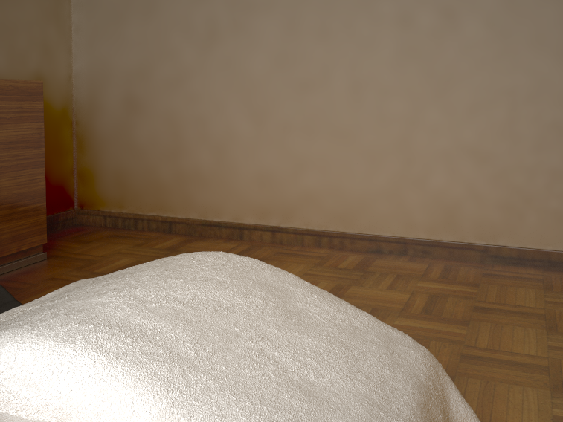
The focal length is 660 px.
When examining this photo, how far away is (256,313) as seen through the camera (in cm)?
114

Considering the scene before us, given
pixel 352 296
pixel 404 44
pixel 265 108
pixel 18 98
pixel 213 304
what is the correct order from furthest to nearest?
1. pixel 265 108
2. pixel 404 44
3. pixel 18 98
4. pixel 352 296
5. pixel 213 304

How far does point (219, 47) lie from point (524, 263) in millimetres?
1978

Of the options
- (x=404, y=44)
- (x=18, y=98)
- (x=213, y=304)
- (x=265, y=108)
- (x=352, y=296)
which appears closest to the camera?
(x=213, y=304)

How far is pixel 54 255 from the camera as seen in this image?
341cm

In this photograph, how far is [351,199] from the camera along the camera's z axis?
3537 millimetres

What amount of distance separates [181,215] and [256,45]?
110 centimetres

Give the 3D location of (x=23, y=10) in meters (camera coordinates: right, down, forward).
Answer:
(-1.45, -1.12, 3.58)

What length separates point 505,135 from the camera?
10.5 feet

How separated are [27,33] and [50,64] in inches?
10.0

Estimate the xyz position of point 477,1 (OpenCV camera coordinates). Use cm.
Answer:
(96, -102, 314)

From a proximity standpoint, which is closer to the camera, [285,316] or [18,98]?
[285,316]

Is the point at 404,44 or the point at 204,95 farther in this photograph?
the point at 204,95

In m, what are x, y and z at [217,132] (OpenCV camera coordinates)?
(-0.37, -0.45, 3.75)

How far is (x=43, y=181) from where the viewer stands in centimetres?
324

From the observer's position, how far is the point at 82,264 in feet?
10.6

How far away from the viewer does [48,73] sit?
150 inches

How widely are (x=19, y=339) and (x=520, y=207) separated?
2780 millimetres

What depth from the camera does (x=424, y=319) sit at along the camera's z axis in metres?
2.53

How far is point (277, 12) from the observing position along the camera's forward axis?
3.50 metres

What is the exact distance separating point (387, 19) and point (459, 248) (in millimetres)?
1222

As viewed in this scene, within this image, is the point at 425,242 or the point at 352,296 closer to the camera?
the point at 352,296

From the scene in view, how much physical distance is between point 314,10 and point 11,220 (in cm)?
186
